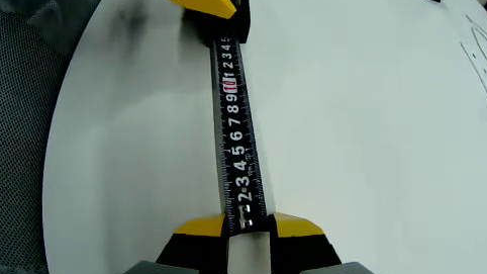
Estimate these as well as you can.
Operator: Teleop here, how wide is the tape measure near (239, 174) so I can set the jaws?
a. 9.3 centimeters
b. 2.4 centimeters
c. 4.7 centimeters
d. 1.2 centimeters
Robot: b.
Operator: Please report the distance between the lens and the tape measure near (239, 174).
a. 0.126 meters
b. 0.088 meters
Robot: a.
